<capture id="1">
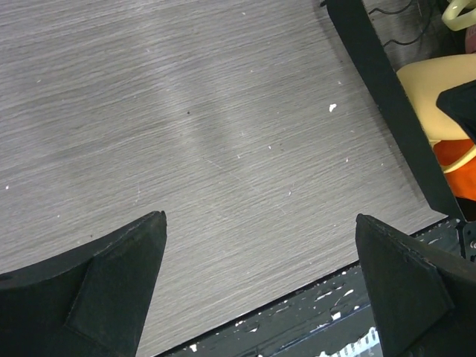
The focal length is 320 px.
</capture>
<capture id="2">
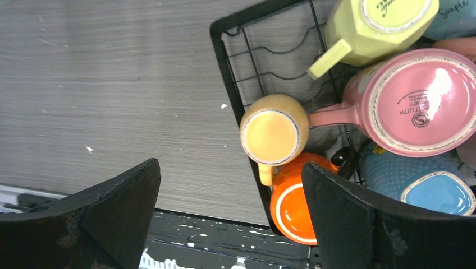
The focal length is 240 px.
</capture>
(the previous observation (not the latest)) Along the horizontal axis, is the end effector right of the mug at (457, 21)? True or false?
false

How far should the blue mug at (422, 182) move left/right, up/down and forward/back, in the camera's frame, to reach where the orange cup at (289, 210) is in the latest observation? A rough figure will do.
10 cm to the left, 4 cm down and 6 cm forward

